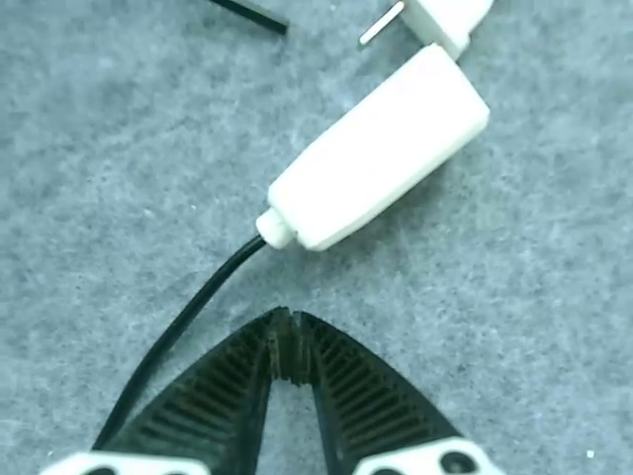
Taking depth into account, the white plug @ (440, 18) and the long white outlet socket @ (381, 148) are 3.8 centimeters apart.
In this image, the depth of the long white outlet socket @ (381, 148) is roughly 9.6 centimeters.
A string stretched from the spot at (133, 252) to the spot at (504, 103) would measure 11.0 centimeters.
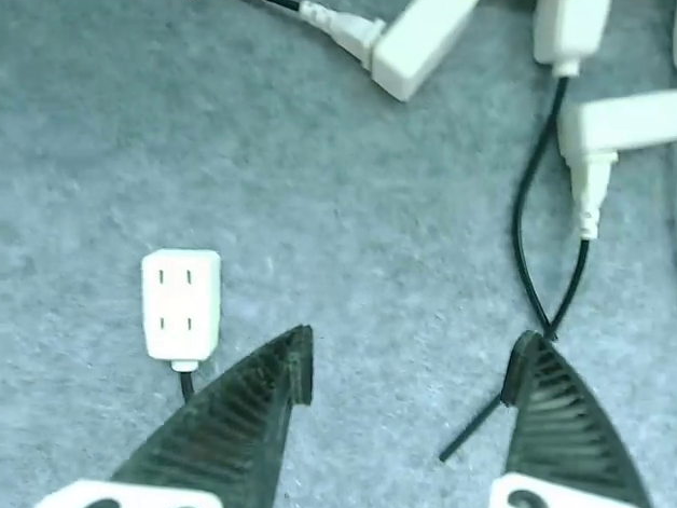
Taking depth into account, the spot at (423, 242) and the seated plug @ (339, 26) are 10.1 centimeters apart.
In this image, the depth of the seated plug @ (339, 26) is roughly 20.6 centimeters.
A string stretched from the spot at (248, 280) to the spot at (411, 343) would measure 8.3 centimeters.
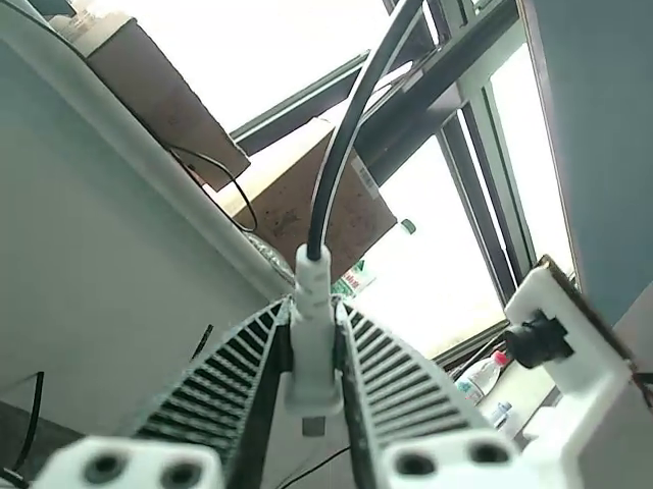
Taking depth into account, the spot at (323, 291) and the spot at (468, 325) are 133.1 centimeters apart.
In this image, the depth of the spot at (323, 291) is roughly 12.0 centimeters.
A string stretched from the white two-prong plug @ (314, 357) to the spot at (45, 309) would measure 37.4 centimeters.
